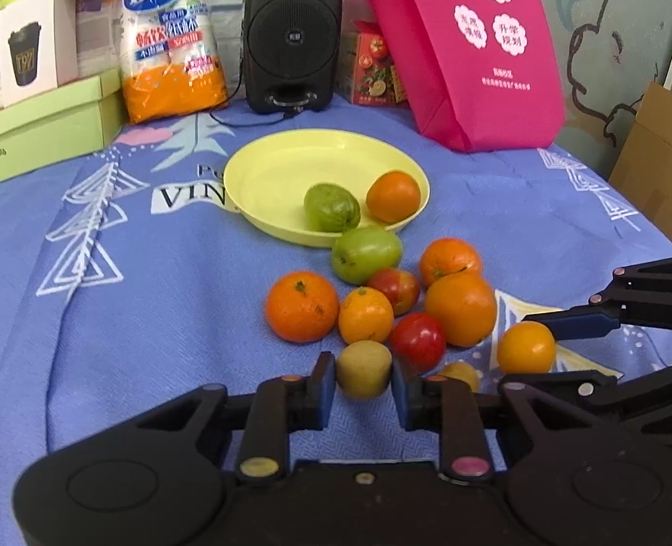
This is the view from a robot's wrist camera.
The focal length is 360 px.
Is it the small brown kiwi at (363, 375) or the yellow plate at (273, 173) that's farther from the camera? The yellow plate
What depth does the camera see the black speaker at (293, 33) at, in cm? 37.8 cm
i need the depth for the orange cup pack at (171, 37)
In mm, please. 362 mm
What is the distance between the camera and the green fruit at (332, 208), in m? 0.253 m
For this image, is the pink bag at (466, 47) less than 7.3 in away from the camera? No
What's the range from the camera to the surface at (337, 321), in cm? 20.4 cm
